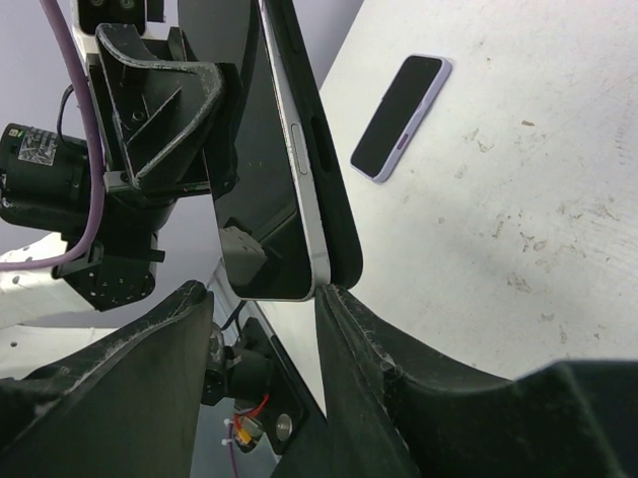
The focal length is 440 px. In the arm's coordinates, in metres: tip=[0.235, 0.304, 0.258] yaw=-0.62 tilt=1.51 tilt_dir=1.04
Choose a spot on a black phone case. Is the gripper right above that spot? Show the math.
Black phone case: at (331, 194)
Going straight down, the gripper lands at: (292, 297)
Offset right in the picture ≈ 0.029 m
Offset up in the picture ≈ 0.025 m
Picture right, in the arm's axes = (cos(yaw), sin(yaw)) = (cos(-0.62), sin(-0.62)) = (0.814, -0.581)
Picture up, in the arm's axes = (-sin(yaw), cos(yaw)) = (0.581, 0.814)
Move = offset right × picture right + offset up × picture up = 0.029 × (0.814, -0.581) + 0.025 × (0.581, 0.814) = (0.038, 0.004) m
Target = tip + move = (0.235, 0.304) + (0.038, 0.004) = (0.273, 0.308) m
Distance to move = √(0.038² + 0.004²) = 0.038 m
Lined up (within 0.02 m)? 0.038 ≥ 0.02, so no
